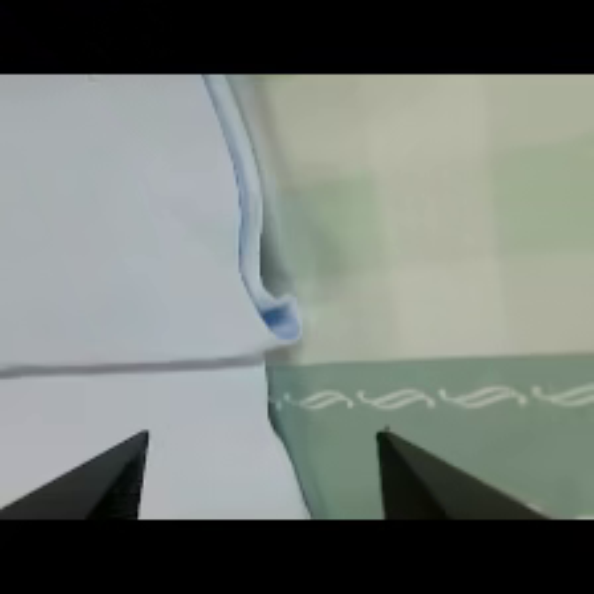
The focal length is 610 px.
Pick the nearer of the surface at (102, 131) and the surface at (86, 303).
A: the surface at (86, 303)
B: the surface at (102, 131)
B
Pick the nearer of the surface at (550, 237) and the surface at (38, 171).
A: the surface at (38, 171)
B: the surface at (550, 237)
B
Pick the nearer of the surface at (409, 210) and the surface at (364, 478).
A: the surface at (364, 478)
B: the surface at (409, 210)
B
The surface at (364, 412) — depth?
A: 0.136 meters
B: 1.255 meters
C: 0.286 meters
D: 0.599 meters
C
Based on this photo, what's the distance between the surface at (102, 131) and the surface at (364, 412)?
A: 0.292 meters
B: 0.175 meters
B
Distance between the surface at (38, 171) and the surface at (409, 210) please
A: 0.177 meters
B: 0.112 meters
A
